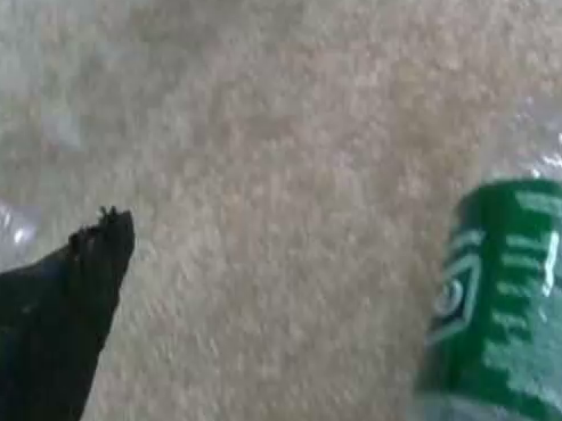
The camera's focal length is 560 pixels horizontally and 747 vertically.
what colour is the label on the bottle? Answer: green with white print
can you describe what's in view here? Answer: the camera is looking at a speckled carpet, with a clear bottle with a printed label partly cut off at the right edge. a dark, rough-tipped gripper finger pokes in from the lower left, and there's something clear and shiny at the left edge.
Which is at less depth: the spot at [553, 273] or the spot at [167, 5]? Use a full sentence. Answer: Out of the spot at [553, 273] and the spot at [167, 5], closest to the camera is the spot at [553, 273].
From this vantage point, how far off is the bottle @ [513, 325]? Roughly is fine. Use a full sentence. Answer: The z-distance from the camera to the bottle @ [513, 325] is 14 cm.
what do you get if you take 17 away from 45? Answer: 45 minus 17 is 28.
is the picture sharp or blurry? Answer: it's pretty blurry, so the fine details are smeared.
